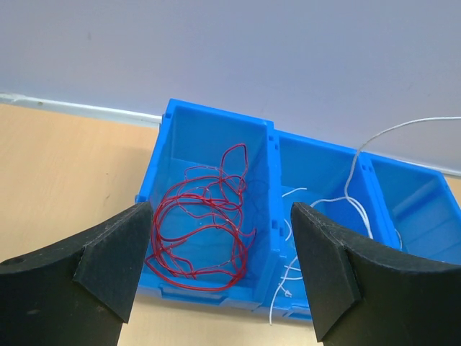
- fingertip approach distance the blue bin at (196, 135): 23.1cm
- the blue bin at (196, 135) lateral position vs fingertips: left: 4.7cm
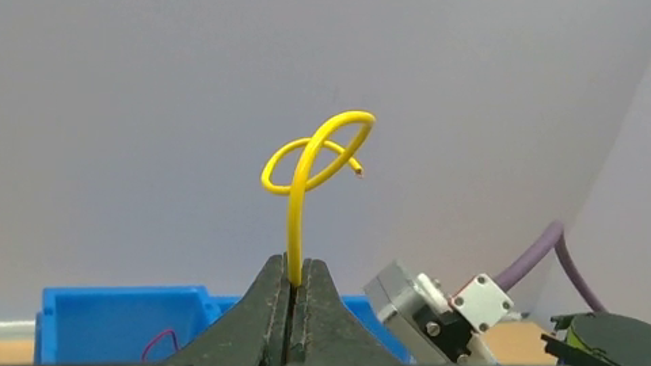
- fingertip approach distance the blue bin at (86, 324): 15.2cm
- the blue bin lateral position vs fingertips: left: 21.7cm
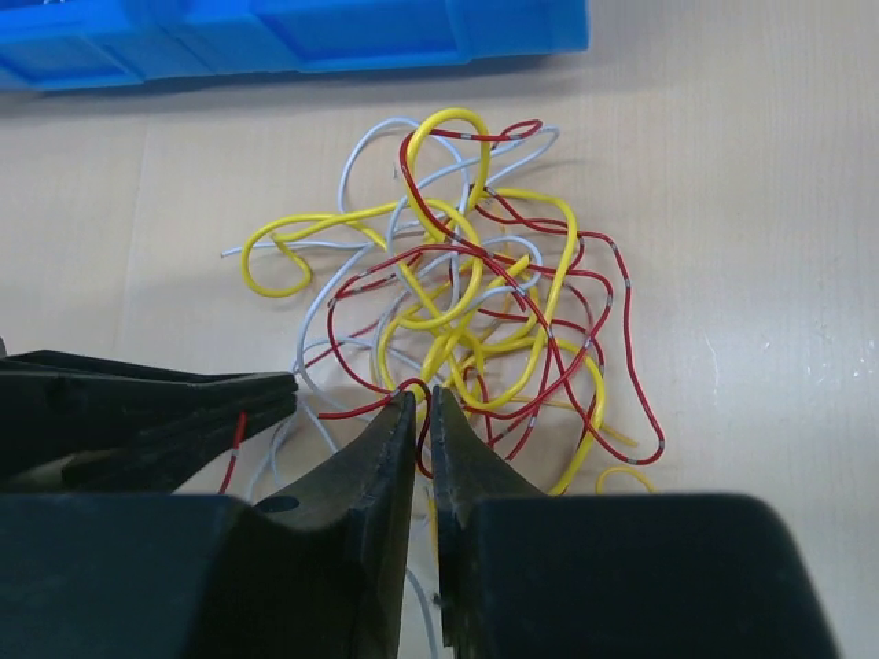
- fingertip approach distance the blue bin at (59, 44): 15.7cm
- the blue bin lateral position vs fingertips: left: 15.4cm
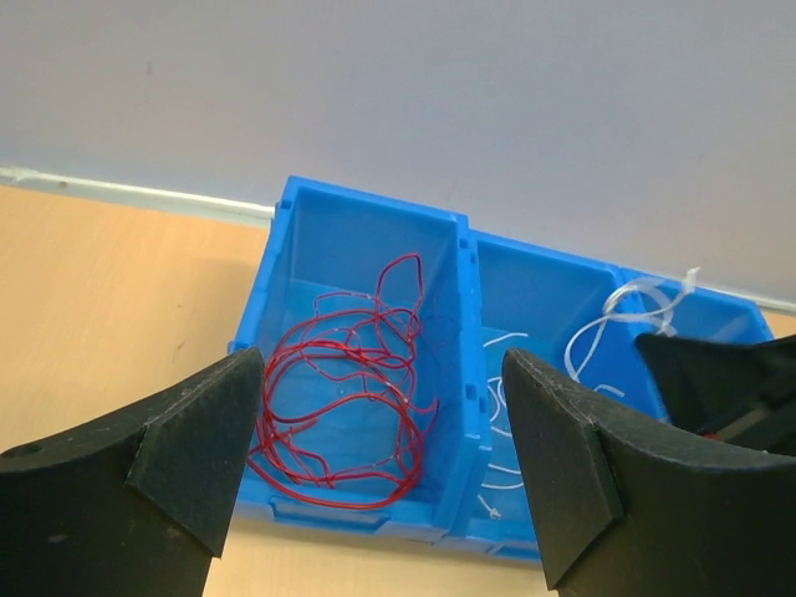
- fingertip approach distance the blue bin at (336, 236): 22.6cm
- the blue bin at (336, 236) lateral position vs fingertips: left: 4.9cm
